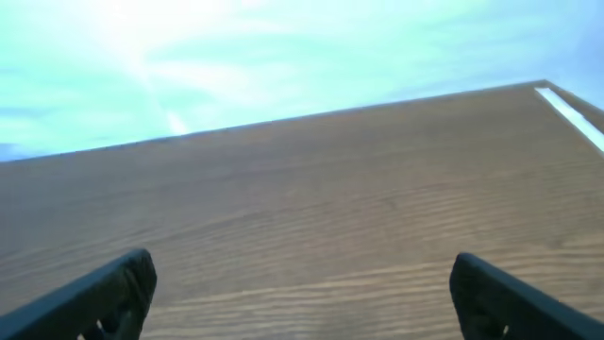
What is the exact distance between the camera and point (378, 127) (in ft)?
1.937

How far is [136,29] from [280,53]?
0.249 meters

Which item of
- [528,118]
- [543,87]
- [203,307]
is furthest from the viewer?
[543,87]

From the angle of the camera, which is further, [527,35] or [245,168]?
[527,35]

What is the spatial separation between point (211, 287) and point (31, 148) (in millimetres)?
570

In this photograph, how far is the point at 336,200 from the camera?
1.477 feet

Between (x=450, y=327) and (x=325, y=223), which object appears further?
(x=325, y=223)

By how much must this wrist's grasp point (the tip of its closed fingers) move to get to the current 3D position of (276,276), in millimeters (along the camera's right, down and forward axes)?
(-28, 91, 264)

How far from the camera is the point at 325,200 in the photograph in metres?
0.453

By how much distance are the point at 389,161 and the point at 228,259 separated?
0.960 ft

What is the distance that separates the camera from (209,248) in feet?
1.337

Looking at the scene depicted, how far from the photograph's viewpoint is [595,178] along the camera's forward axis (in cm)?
42.8

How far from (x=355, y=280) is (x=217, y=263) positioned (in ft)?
0.562

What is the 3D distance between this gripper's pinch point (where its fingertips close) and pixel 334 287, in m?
0.265

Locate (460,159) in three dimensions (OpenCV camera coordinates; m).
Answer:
(0.256, -0.023, 0.494)

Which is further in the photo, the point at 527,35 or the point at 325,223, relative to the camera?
the point at 527,35

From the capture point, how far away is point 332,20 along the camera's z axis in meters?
0.547

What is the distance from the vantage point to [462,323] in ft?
0.301

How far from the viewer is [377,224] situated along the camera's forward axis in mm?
408

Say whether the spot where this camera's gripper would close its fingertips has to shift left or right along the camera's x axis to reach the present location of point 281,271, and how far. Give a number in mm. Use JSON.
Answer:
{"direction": "left", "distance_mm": 23}

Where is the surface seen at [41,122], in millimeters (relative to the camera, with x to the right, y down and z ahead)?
(-515, -101, 608)

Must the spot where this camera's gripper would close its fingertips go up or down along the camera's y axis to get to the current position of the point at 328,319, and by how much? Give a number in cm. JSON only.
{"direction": "down", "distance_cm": 12.0}

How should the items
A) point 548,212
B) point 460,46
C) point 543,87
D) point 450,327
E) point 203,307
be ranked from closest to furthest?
point 450,327 → point 203,307 → point 548,212 → point 460,46 → point 543,87

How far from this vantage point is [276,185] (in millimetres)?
492

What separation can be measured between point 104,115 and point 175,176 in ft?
0.718

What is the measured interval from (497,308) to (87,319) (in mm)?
97

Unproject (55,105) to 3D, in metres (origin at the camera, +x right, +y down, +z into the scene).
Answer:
(-0.472, -0.131, 0.589)
